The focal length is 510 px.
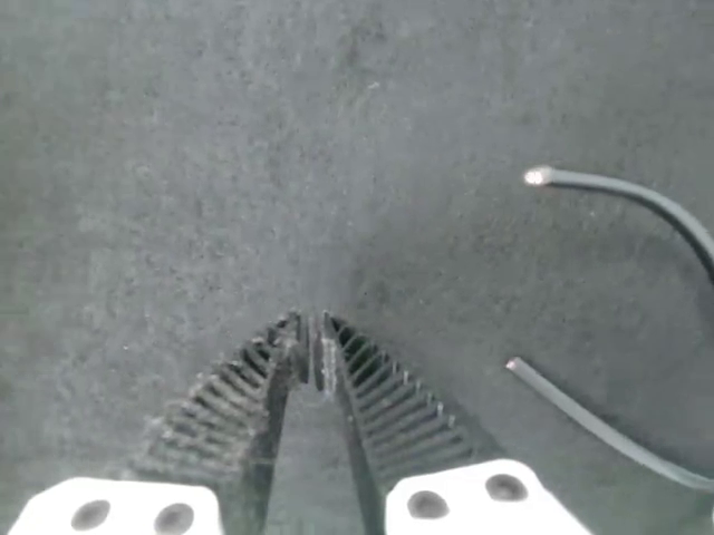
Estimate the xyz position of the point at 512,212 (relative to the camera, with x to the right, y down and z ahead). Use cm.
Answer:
(4.3, -1.3, 13.5)

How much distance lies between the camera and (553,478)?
14.8cm

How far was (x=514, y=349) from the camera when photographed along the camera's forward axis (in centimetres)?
14.1

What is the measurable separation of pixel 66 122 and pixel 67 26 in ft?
0.077

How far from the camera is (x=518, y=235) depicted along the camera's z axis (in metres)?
0.136

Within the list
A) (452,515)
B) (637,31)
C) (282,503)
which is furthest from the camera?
(282,503)

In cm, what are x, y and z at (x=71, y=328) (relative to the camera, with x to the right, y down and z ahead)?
(-7.7, 1.9, 14.1)

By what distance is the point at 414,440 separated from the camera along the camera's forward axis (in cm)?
8.8

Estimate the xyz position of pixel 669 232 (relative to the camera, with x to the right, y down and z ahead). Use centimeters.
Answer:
(8.5, -0.7, 13.5)

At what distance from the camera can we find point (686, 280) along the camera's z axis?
138 millimetres

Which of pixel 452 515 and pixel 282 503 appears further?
pixel 282 503

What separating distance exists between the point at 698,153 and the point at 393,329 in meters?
0.092

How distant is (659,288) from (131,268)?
143 millimetres

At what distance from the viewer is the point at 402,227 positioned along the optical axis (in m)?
0.135

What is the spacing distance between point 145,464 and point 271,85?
9.2 cm

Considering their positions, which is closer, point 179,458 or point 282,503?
point 179,458

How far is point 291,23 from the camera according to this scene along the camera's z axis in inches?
4.99

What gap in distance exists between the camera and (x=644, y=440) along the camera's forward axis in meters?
0.146

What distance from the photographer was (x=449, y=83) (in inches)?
5.08

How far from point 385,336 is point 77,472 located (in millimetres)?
96

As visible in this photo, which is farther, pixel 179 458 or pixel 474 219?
pixel 474 219

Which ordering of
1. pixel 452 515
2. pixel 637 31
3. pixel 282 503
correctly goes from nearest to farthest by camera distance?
1. pixel 452 515
2. pixel 637 31
3. pixel 282 503

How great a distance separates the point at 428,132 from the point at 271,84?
42 mm
